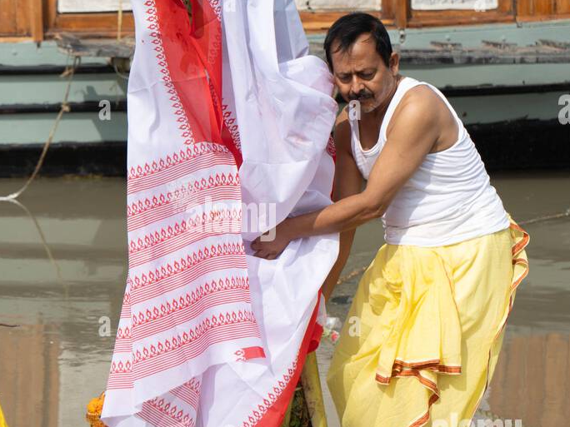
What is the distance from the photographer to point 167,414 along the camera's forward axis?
7912mm

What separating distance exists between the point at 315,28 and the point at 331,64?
1402 cm

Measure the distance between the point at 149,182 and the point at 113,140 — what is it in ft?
47.1

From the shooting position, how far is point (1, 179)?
74.8 feet

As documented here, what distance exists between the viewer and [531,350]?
40.8ft

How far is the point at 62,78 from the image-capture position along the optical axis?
71.6ft

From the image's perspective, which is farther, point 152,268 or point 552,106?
point 552,106

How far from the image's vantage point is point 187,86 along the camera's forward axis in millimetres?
7905

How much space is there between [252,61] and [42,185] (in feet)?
47.9

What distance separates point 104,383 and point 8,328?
241 cm

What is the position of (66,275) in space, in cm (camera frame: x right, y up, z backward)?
(-125, -35, -1579)

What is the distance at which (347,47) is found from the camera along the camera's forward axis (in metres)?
7.78

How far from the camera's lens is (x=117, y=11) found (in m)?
22.1

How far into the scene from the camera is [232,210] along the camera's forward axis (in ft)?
26.2

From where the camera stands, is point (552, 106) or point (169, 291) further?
point (552, 106)

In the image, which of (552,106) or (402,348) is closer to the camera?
(402,348)

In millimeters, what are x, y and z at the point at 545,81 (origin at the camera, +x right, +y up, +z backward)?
(2046, 1034, -21752)

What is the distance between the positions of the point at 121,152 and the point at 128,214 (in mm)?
14632

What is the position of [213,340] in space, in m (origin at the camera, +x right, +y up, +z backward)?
(-0.20, -0.36, -7.93)

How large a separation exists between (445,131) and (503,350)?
460 centimetres

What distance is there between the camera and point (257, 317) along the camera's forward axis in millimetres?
7953
